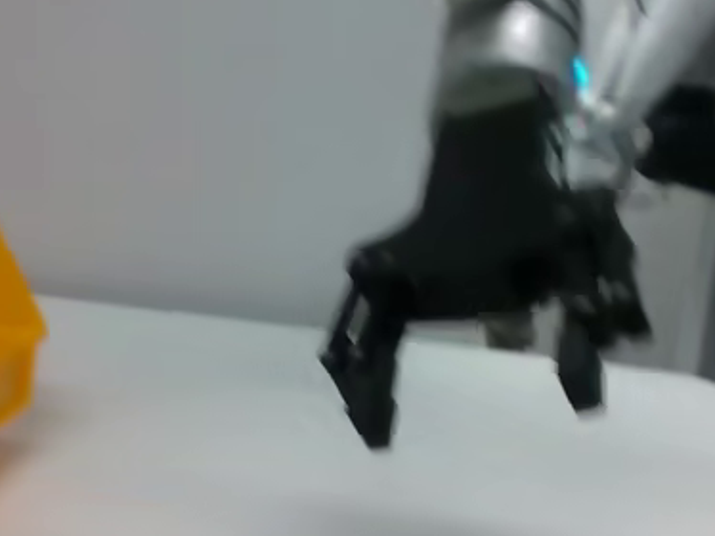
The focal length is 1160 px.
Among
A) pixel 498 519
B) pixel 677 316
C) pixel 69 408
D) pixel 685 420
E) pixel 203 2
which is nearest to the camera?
pixel 498 519

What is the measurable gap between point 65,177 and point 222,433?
0.32m

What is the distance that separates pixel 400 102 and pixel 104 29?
0.719 feet

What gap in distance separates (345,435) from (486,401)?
11.5 cm

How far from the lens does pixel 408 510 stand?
0.54m

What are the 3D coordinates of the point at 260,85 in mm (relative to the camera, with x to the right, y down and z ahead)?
(-69, -131, 827)

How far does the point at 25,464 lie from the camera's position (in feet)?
1.78

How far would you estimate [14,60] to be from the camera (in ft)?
2.73

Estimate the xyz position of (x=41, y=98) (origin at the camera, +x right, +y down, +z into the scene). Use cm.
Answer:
(-23.1, -12.4, 83.6)

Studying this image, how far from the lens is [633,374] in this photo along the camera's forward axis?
78.3 cm

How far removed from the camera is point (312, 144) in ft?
2.74

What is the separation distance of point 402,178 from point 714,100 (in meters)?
1.22

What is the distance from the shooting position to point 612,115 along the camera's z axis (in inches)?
72.93

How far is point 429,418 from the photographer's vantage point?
0.66m

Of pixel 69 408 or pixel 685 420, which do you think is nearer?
pixel 69 408

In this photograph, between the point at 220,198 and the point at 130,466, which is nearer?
the point at 130,466

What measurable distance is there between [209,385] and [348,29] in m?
0.28

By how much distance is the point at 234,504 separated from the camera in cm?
52.5

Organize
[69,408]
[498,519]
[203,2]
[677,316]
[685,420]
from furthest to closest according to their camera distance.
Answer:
[677,316] → [203,2] → [685,420] → [69,408] → [498,519]

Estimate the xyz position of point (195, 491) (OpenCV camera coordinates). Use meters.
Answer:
(-0.074, 0.102, 0.534)

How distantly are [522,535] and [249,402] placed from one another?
19.4cm

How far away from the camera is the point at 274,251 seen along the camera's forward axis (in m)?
0.85

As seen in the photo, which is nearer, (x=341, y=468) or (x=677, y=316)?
(x=341, y=468)
